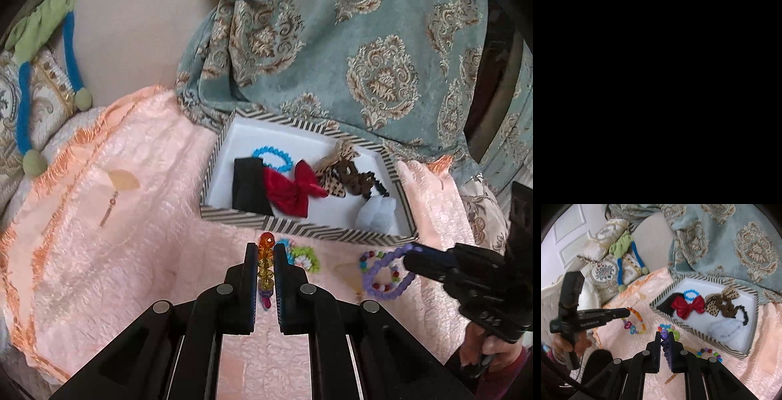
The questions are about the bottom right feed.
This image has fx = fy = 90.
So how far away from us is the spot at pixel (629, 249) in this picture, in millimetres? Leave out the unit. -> 741
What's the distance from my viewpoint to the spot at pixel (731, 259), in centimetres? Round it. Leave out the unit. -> 25
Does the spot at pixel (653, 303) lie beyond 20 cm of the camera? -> yes
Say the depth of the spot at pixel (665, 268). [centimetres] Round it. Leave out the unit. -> 60
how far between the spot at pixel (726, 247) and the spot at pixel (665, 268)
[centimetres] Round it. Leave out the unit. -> 43
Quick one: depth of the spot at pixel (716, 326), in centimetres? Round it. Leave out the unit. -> 18
